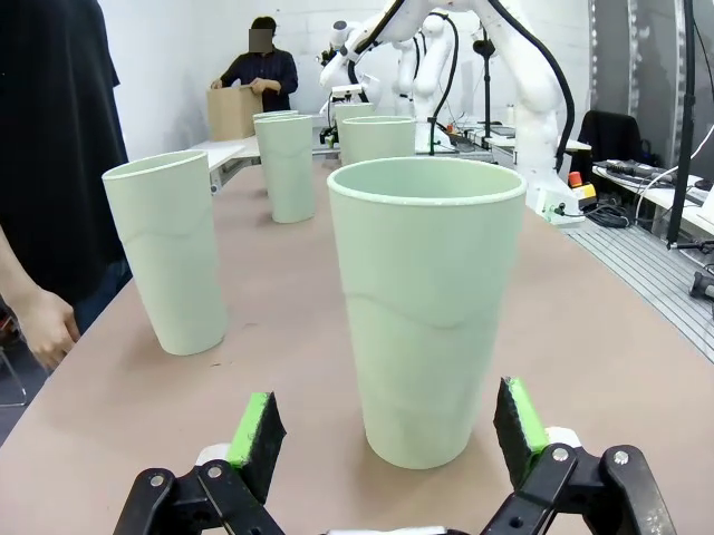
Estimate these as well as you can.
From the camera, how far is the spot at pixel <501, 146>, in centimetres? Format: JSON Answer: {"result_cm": 204.4}
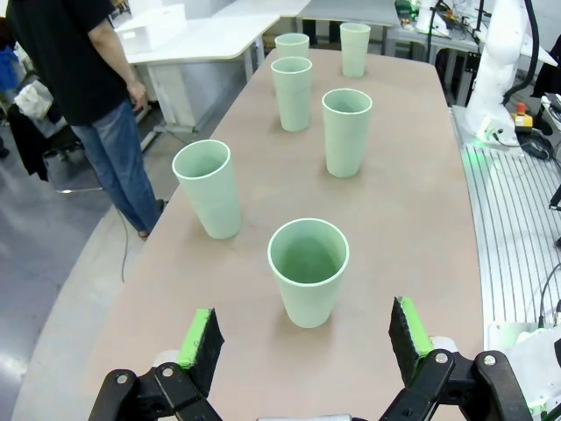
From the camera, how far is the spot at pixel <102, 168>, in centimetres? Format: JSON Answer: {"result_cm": 128.8}
